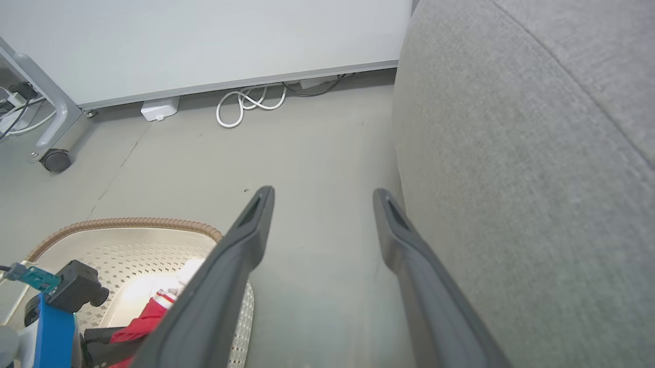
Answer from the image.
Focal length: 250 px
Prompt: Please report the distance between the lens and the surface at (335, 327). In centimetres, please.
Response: Around 35.4 cm.

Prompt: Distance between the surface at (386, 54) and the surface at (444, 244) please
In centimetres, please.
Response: Somewhere around 54.9 cm.

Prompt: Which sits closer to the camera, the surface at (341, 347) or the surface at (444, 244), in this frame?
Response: The surface at (444, 244) is nearer the lens.

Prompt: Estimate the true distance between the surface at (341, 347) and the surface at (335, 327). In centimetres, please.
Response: I get 2.6 cm.

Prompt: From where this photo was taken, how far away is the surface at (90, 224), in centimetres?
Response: Roughly 31.4 cm.

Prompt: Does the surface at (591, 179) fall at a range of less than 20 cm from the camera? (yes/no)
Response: yes

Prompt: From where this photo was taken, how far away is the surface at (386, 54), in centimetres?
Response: 60.1 cm, roughly.

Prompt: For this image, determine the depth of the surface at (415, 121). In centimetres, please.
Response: The depth is 25.9 cm.

